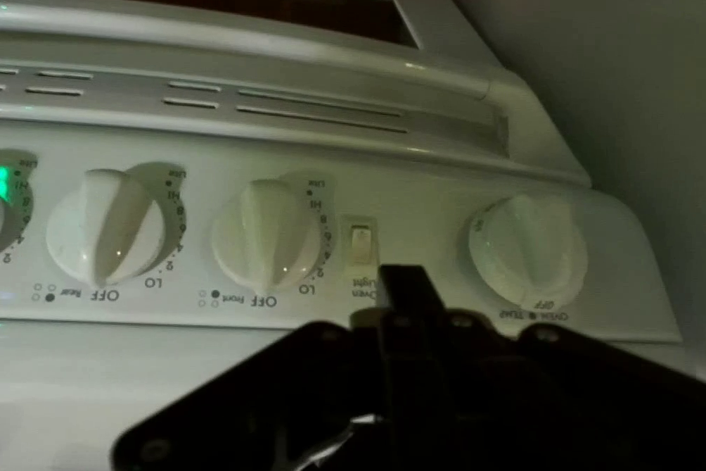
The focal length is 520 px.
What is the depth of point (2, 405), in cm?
21.5
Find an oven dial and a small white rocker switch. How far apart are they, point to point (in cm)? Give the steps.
Oven dial: pixel (527, 249), depth ≈ 24.3 cm
Small white rocker switch: pixel (361, 245), depth ≈ 25.5 cm
Difference across the image ≈ 7.7 cm
Depth difference = 25.5 - 24.3 = 1.2 cm
Total distance = √(difference across the image² + depth difference²) = √(7.7² + 1.2²) = 7.8 cm
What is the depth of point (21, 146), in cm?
25.0
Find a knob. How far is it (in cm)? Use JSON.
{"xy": [266, 236], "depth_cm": 22.3}
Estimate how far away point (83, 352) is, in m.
0.218
